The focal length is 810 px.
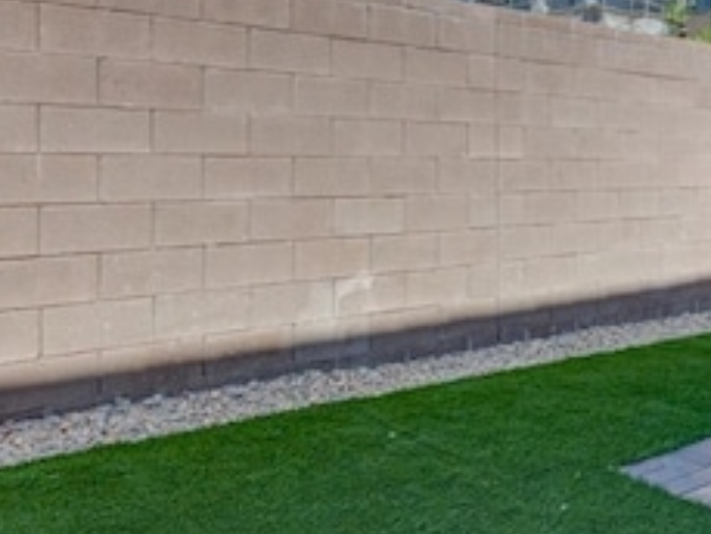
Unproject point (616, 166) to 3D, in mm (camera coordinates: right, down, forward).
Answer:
(1974, -758, 5853)

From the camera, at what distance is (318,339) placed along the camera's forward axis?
193 inches

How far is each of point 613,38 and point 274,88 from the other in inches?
106

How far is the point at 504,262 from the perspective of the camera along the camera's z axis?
546cm

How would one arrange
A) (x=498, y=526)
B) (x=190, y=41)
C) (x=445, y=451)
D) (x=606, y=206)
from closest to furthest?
(x=498, y=526), (x=445, y=451), (x=190, y=41), (x=606, y=206)

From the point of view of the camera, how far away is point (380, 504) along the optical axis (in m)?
3.08

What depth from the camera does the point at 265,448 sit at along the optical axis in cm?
376

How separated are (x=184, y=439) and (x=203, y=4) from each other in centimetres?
213

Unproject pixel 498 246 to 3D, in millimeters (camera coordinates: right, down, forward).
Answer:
(977, -140, 5416)

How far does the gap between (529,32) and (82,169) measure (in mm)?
2879

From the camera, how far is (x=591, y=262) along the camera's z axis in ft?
19.1

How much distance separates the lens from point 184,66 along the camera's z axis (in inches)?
172

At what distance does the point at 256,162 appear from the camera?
4591mm

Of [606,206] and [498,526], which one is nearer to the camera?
[498,526]

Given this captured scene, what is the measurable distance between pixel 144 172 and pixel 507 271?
238cm

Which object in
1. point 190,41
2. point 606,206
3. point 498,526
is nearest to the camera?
point 498,526

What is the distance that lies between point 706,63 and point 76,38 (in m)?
4.67

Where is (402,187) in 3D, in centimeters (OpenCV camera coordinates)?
(31, -49, 502)

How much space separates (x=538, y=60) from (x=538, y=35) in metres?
0.17

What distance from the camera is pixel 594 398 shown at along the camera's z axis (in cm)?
419

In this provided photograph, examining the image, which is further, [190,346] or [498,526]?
[190,346]

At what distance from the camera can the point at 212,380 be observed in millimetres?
4650
